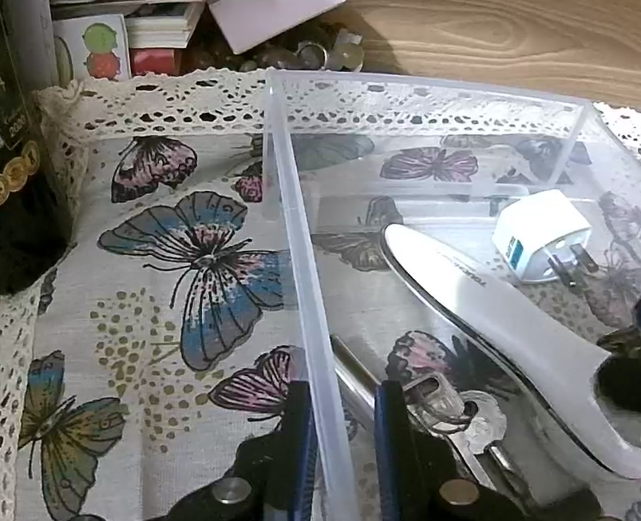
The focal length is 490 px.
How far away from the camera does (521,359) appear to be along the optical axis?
0.162m

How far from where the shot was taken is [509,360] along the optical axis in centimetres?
16.7

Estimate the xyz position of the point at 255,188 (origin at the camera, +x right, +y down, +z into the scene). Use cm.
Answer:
(-3.4, -3.7, 25.2)

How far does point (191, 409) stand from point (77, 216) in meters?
0.133

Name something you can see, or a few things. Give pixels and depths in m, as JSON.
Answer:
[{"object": "plug adapter", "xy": [542, 237], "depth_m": 0.204}]

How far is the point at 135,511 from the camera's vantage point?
14.1 cm

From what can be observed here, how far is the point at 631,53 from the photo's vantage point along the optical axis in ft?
1.235

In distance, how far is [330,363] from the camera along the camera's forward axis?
105mm

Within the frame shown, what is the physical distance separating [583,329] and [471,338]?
0.074 meters

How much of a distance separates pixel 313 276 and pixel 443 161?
14.2 cm

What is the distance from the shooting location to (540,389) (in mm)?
154

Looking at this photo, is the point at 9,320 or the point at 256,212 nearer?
the point at 9,320

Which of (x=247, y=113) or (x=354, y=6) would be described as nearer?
(x=247, y=113)

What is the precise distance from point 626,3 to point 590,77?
0.084 m

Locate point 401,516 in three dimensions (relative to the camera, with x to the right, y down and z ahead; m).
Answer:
(0.013, 0.043, 0.074)

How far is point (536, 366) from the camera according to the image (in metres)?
0.158

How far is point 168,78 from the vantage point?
0.232 meters

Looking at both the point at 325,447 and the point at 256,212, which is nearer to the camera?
the point at 325,447
